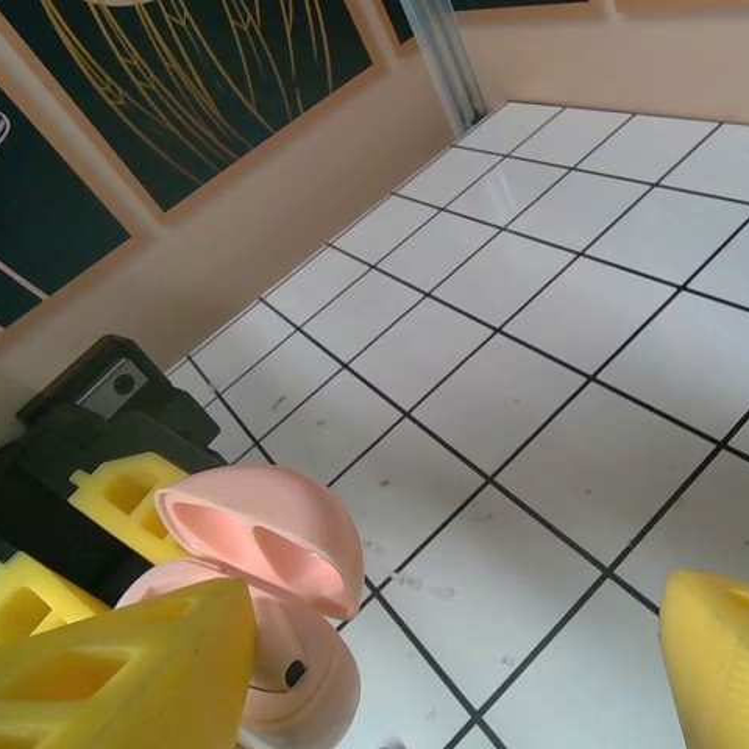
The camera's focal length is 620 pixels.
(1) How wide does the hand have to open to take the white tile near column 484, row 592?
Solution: Roughly 9.5 cm.
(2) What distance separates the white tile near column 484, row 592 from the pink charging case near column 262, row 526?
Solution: Roughly 27.0 cm.
